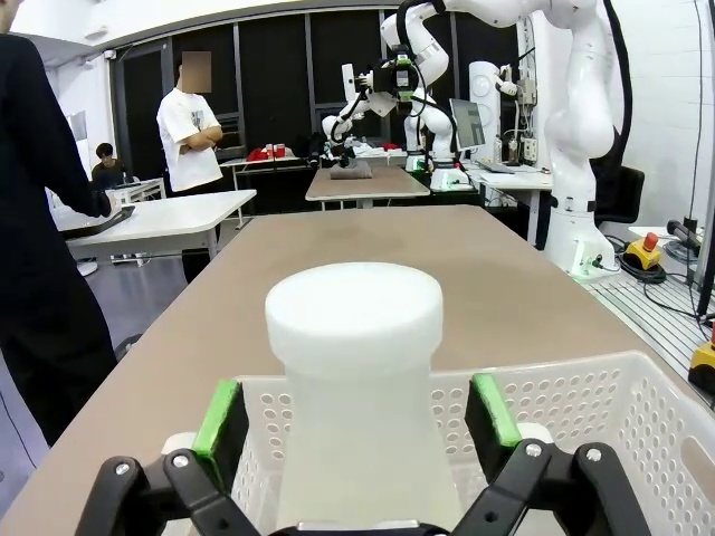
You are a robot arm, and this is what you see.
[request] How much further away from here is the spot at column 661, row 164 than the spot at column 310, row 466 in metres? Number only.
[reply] 2.29
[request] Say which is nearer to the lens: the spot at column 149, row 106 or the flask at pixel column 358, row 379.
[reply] flask at pixel column 358, row 379
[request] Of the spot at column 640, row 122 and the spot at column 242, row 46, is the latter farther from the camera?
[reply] yes
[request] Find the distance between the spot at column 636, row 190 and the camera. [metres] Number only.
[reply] 2.12
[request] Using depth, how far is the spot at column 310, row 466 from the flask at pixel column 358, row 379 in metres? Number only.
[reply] 0.04
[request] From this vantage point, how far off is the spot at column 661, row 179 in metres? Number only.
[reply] 2.45
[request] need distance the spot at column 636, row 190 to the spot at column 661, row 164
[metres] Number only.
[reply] 0.73
